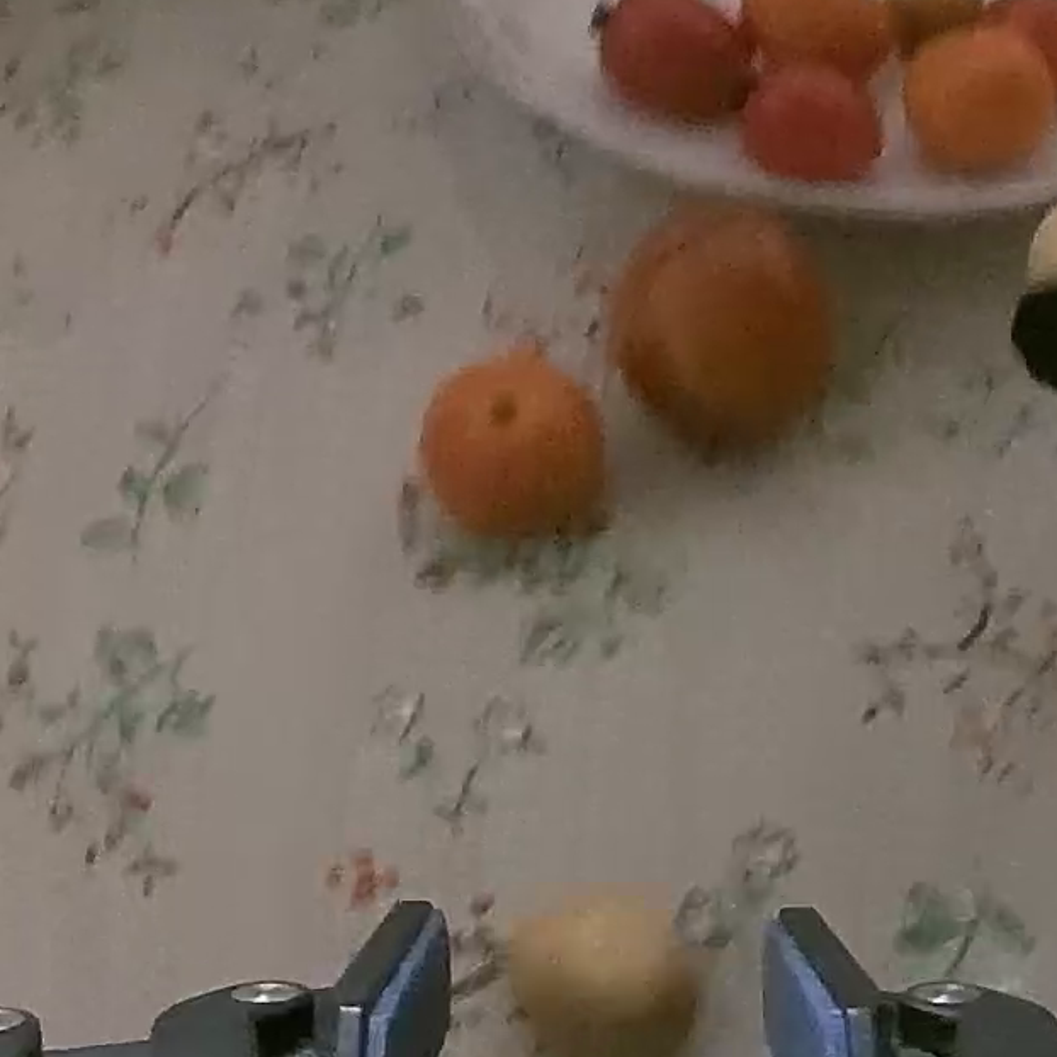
Input: To look directly at the bigger brownish-orange fruit at <724, 322>, should a person sharing the camera's viewpoint turn left or right?
A: right
B: left
Output: A
Input: Ignoring the half of the frame that the bigger brownish-orange fruit at <724, 322> is missing from, which half remains to look at, right or left?
A: right
B: left
Output: A
